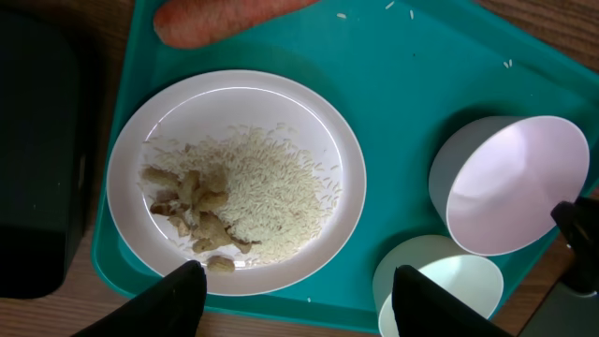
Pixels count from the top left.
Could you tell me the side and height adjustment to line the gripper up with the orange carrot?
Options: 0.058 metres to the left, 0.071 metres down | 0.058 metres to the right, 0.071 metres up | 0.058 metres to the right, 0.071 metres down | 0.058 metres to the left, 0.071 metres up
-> 0.058 metres to the left, 0.071 metres up
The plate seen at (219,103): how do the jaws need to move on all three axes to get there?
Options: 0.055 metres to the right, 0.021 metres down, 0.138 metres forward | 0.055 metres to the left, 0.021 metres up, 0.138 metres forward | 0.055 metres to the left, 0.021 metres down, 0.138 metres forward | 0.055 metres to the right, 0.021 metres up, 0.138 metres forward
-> 0.055 metres to the left, 0.021 metres up, 0.138 metres forward
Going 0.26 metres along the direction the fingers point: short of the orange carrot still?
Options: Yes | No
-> No
